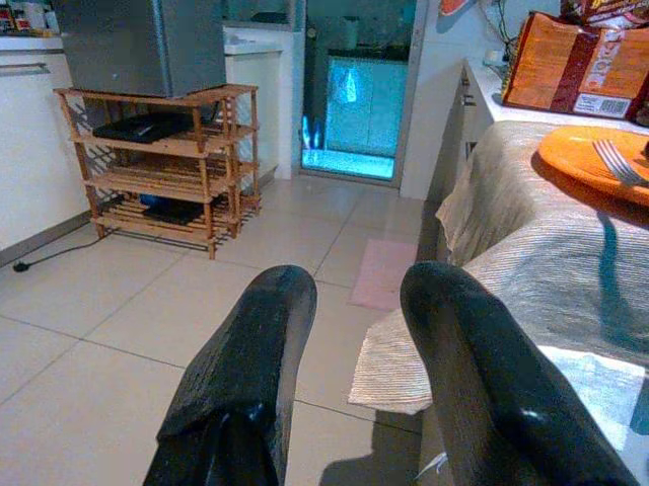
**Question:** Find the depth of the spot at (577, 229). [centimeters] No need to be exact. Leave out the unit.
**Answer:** 25

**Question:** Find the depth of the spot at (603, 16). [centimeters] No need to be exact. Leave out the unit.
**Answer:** 56

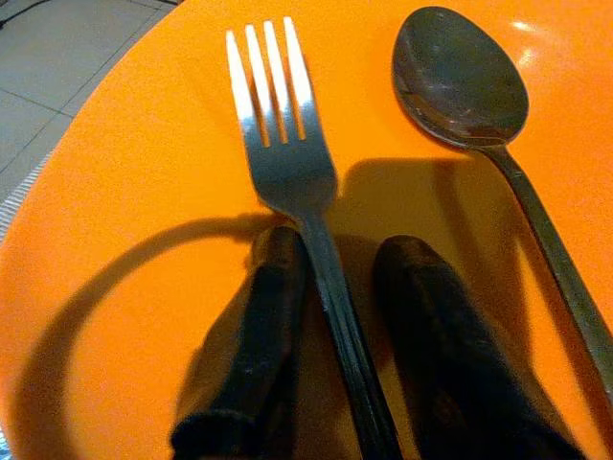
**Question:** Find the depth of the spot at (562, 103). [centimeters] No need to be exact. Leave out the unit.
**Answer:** 13

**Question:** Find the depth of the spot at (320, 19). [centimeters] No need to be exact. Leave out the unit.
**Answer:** 13

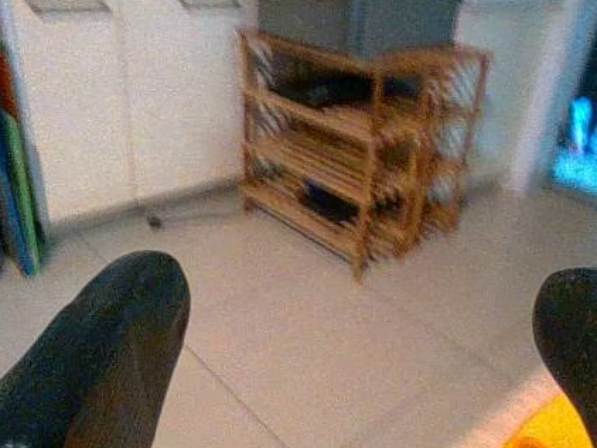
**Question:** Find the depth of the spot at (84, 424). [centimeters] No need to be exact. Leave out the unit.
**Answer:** 6

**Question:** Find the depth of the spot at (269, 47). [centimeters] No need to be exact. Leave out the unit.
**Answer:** 155

